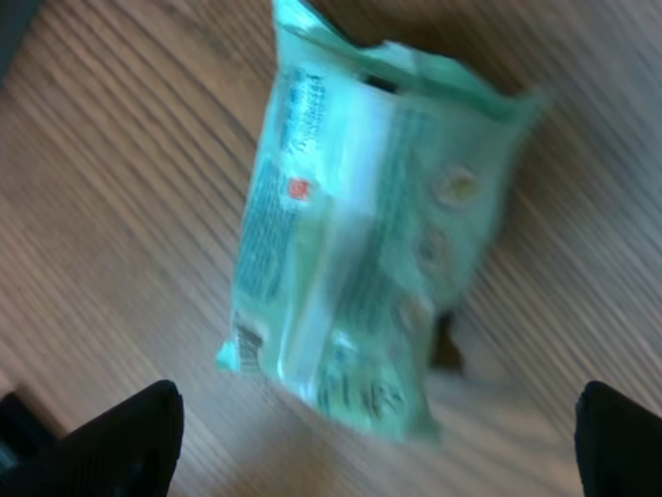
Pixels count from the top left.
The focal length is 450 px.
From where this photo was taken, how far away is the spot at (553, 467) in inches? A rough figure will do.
6
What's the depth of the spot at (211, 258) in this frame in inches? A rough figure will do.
7
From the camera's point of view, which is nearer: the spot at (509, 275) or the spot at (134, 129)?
spot at (509, 275)
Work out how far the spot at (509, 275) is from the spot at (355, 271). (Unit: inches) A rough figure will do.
2
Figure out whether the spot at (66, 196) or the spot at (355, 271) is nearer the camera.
spot at (355, 271)
